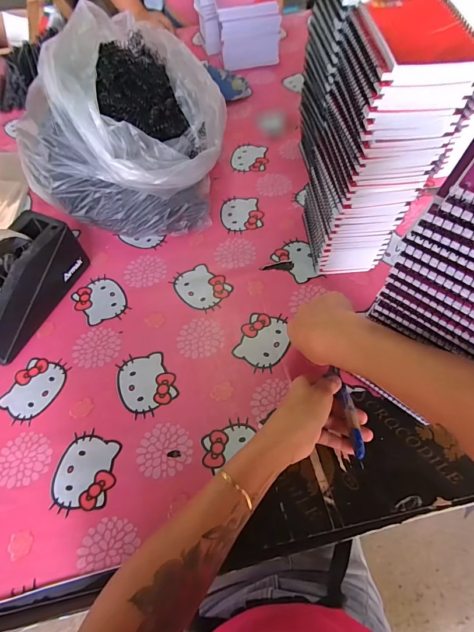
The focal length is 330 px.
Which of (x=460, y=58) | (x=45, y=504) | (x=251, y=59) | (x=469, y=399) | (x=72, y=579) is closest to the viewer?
(x=469, y=399)

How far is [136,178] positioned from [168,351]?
24.2 centimetres

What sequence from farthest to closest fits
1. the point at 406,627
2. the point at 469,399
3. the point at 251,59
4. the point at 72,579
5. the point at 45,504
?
the point at 406,627
the point at 251,59
the point at 45,504
the point at 72,579
the point at 469,399

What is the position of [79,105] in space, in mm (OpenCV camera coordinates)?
(-206, -272, 439)

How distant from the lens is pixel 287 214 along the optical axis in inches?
23.39

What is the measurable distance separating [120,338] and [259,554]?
322mm

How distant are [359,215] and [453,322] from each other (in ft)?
0.657

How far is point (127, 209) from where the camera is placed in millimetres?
523

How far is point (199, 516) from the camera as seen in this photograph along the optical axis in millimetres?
297

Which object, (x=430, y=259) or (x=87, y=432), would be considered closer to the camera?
(x=430, y=259)

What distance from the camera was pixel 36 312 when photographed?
47.6 cm

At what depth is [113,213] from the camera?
0.520 metres

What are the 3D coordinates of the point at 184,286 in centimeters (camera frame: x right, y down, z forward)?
(-8.3, -4.5, 52.1)

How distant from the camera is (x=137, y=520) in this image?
1.194ft

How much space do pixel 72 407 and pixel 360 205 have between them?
448mm

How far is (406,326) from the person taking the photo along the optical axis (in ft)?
1.005

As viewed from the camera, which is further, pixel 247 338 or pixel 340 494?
pixel 247 338

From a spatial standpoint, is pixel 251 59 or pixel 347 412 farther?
pixel 251 59

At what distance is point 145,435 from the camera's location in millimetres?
409

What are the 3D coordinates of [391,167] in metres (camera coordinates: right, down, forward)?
(0.166, -0.160, 0.369)

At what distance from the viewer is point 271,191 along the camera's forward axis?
0.623m

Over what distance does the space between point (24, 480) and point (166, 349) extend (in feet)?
0.752

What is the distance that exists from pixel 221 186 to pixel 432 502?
579 mm
